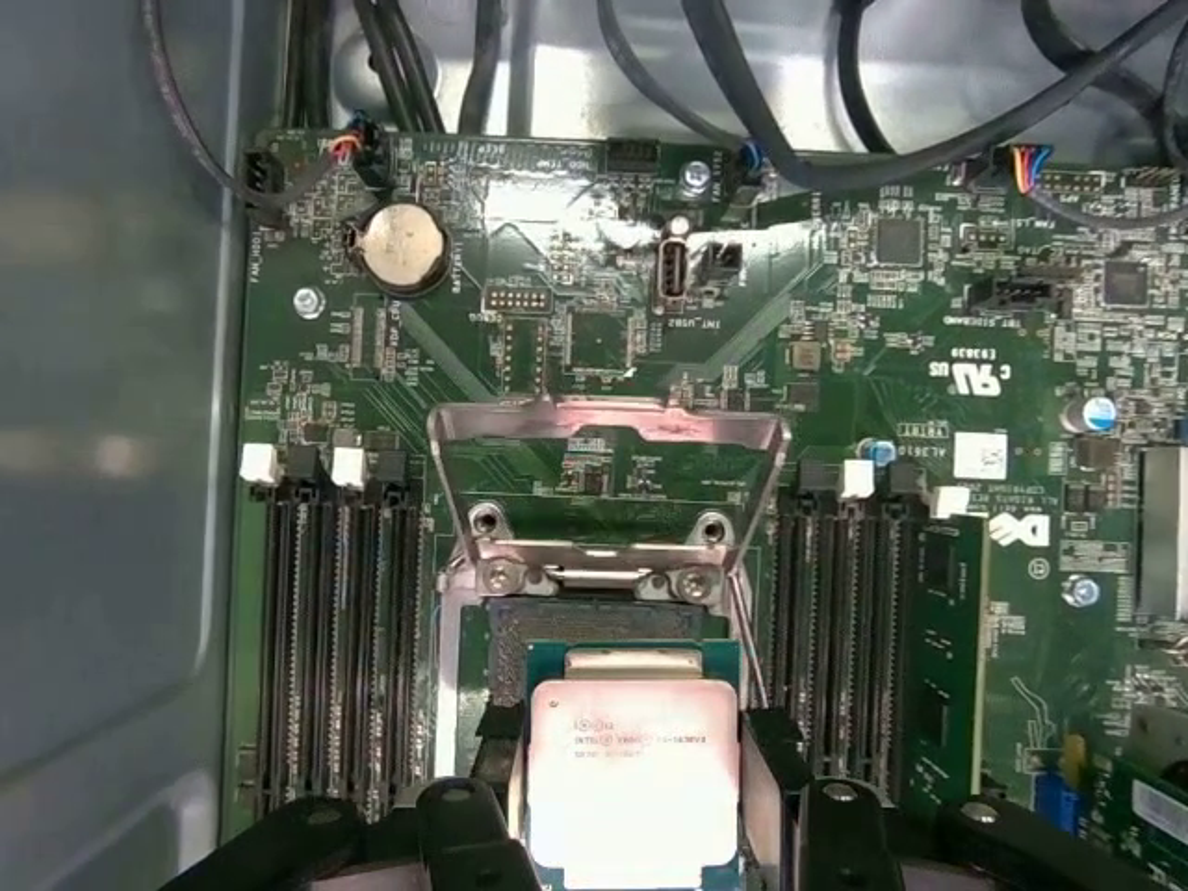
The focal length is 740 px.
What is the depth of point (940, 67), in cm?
19.9
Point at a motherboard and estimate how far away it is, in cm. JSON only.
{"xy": [955, 598], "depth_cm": 15.9}
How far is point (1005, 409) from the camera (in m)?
0.184
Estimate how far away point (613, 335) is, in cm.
18.4
